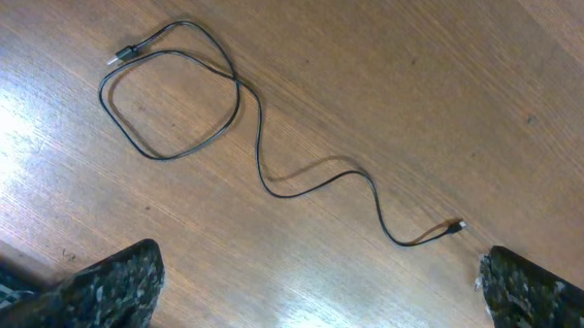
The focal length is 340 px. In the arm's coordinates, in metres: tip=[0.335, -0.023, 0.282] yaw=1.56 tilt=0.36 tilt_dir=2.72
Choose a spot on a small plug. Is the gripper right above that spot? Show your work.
Small plug: at (129, 53)
Going straight down, the gripper lands at: (292, 139)
Gap right in the picture ≈ -0.169 m
Gap up in the picture ≈ 0.093 m
Picture right, in the arm's axes = (cos(yaw), sin(yaw)) = (cos(1.56), sin(1.56)) = (0.011, 1.000)
Picture up, in the arm's axes = (-sin(yaw), cos(yaw)) = (-1.000, 0.011)
Move = gap right * picture right + gap up * picture up = -0.169 * (0.011, 1.000) + 0.093 * (-1.000, 0.011) = (-0.095, -0.168) m
Target = tip + move = (0.335, -0.023) + (-0.095, -0.168) = (0.240, -0.191) m
Distance to move = sqrt((-0.095)^2 + (-0.168)^2) = 0.193 m
Lined up (within 0.02 m)? 0.193 >= 0.02, so no
